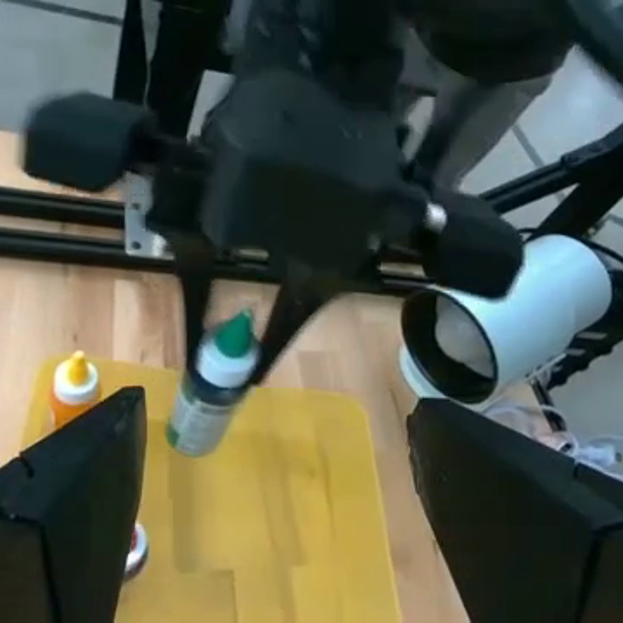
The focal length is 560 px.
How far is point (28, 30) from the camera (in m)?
2.211
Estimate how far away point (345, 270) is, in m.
0.160
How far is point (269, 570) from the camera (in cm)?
41.6
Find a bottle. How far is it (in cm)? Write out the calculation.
Position in the image: (215, 381)
Edge pixels: (189, 368), (243, 397)
Span in the image = √((243 − 189)² + (397 − 368)²) = 61 px
True span ≈ 2.8 cm
Distance from the camera = focal length × true span ÷ span in the image = 560 × 2.8 ÷ 61 = 25.7 cm
